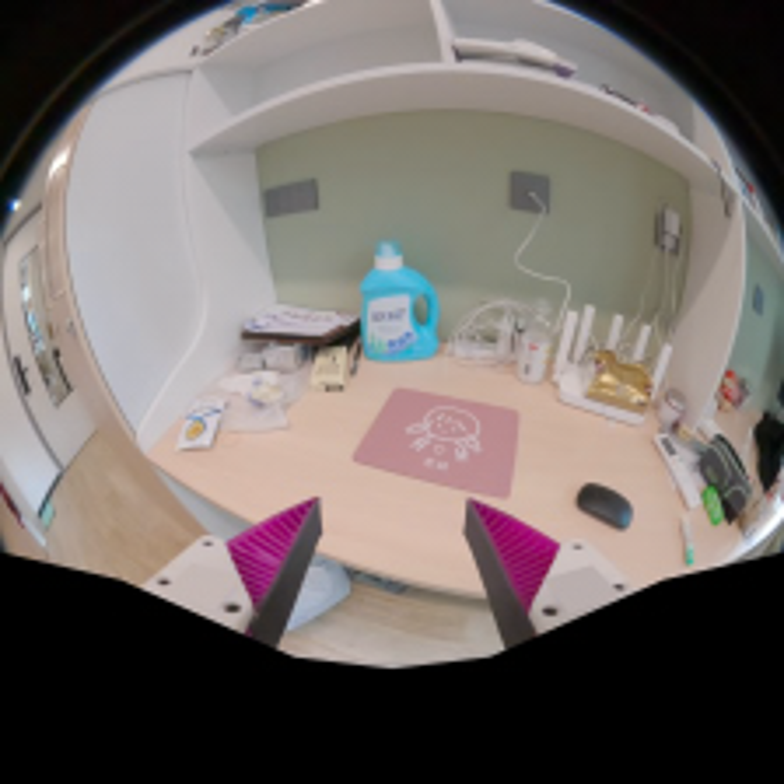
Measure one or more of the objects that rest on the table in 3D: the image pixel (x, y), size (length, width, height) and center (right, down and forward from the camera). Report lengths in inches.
1. black computer mouse: [614, 509]; [4.3, 2.0, 1.0]; [13.1, 7.1, 14.1] in

